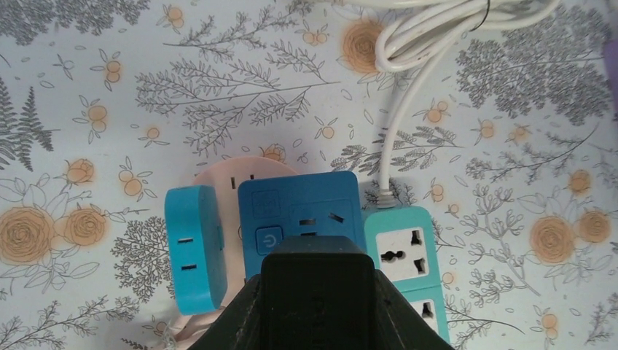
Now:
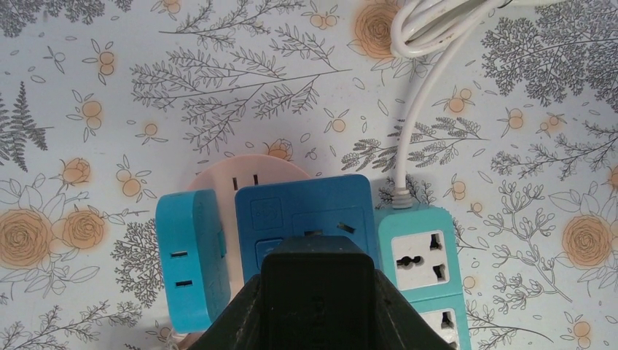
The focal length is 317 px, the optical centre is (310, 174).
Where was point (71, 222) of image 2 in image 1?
[73, 220]
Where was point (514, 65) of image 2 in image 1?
[484, 81]
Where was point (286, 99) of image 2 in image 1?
[280, 107]
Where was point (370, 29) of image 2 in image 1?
[357, 46]
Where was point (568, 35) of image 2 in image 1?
[530, 56]
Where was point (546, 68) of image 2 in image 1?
[513, 84]
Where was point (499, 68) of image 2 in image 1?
[472, 83]
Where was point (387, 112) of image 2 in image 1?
[372, 121]
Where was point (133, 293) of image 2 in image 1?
[131, 288]
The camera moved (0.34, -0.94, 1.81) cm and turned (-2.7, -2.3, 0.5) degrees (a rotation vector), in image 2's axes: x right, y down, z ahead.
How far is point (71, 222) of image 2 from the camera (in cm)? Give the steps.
Same point in image 1: (73, 220)
Lens distortion: small
Corrected for the turn = (73, 220) rotated by (2.7, 2.3, -0.5) degrees = (94, 206)
Disparity in x = 94 - 71 = 23 px
Pixels from centre = 94 - 310 = -216 px
Depth = (focal length * move right - pixels from centre * move ahead) / disparity = (317 * 0.34 - (-216) * 1.81) / 23 = (107.78 - (-390.96)) / 23 = 498.74 / 23 = 21.7 cm
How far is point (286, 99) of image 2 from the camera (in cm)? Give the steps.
Same point in image 1: (280, 107)
Lens distortion: small
Corrected for the turn = (280, 107) rotated by (2.7, 2.3, -0.5) degrees = (292, 92)
Disparity in y = 92 - 99 = -7 px, too small to triangulate
Estimated depth ≈ 22.4 cm
